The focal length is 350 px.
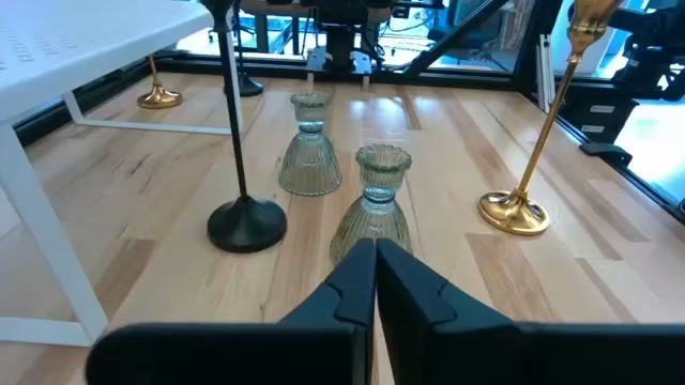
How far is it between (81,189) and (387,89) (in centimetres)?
51.3

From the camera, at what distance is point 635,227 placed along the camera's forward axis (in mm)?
353

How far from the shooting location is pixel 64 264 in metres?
0.184

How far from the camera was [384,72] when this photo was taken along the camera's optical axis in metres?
0.694

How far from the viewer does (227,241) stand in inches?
11.51

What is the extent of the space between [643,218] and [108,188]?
1.857 ft

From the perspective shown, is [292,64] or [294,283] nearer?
[294,283]

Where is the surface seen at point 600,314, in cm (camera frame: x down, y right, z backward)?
(9.1, 19.7, -26.3)

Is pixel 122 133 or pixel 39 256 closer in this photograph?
pixel 39 256

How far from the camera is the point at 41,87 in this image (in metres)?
0.161

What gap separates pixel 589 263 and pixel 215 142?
433 mm

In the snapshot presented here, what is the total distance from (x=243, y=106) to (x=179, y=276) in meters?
0.359

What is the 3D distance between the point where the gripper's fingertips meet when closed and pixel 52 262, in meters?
0.175

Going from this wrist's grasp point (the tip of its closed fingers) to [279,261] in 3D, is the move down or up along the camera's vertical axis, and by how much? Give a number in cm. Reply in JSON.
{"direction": "down", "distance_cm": 3.6}

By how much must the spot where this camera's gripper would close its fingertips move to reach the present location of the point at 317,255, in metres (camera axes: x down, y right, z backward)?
(0.032, -0.033, -0.188)

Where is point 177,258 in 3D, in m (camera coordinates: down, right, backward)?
(0.052, -0.138, -0.286)

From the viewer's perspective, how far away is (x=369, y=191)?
0.836ft

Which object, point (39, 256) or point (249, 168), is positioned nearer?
point (39, 256)

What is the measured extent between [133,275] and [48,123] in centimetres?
33.3

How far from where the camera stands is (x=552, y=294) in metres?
0.276

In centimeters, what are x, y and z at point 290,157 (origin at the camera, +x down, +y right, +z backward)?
(-4.1, -5.7, -37.0)

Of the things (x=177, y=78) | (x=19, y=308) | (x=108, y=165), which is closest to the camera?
(x=19, y=308)

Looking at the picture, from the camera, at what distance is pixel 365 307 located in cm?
6.4

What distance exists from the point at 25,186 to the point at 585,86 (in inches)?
34.02

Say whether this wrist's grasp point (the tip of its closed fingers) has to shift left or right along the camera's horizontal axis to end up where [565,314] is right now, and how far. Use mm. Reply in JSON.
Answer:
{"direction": "right", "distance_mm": 158}

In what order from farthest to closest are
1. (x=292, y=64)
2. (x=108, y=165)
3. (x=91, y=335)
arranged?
(x=292, y=64), (x=108, y=165), (x=91, y=335)

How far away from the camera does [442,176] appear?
41.4cm
